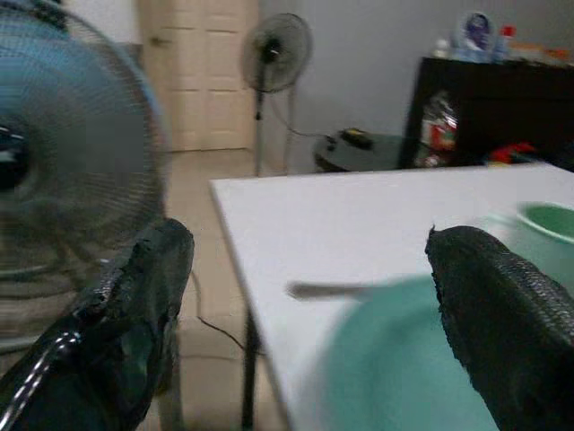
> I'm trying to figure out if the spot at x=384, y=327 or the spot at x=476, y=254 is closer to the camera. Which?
The spot at x=476, y=254.
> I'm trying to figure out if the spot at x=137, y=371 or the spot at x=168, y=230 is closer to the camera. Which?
The spot at x=137, y=371.
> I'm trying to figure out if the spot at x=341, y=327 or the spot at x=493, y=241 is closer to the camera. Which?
The spot at x=493, y=241.
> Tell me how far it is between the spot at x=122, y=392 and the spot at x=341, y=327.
19.7 cm.
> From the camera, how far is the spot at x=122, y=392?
6.4 cm.
